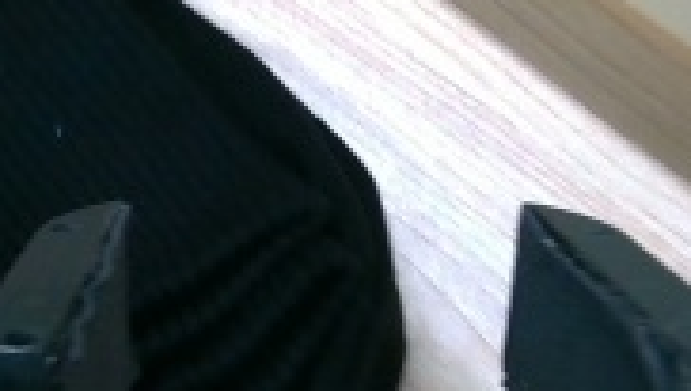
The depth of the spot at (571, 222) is 3.8 inches.
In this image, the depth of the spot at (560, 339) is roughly 3.6 inches.
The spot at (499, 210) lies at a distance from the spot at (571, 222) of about 3.0 inches.
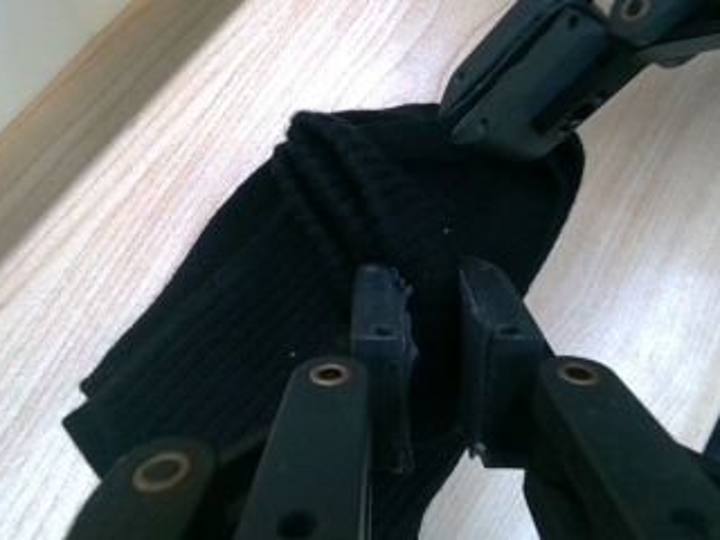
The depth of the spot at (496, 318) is 3.1 inches.
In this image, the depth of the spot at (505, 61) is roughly 4.3 inches.
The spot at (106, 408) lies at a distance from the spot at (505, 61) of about 4.3 inches.
